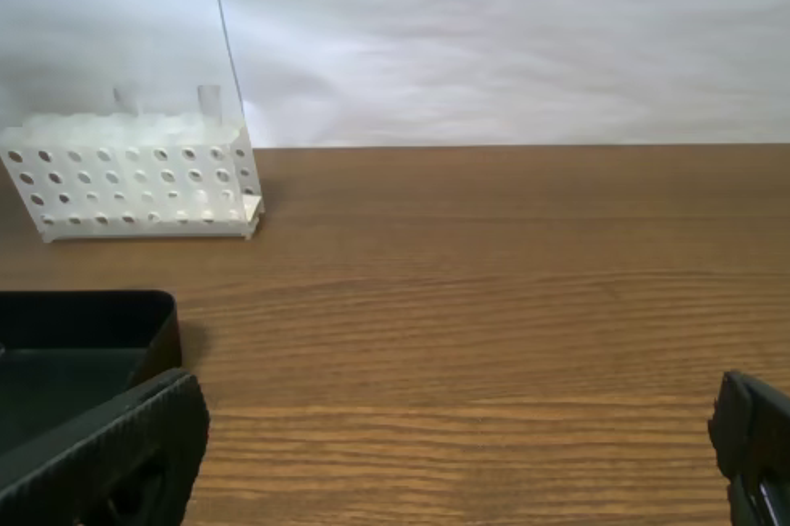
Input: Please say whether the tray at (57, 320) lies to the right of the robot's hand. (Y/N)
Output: N
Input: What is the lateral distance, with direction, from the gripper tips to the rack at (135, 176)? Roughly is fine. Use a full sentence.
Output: Seen from the wrist camera, the rack at (135, 176) is offset from the fingertips by 28 cm left.
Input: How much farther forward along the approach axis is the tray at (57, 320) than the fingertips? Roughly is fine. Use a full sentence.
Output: The axial distance from the jaws to the tray at (57, 320) is 16 cm.
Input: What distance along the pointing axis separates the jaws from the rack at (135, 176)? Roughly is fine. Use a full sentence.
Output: Along the tool axis, the rack at (135, 176) sits beyond the tool tip by 30 cm.
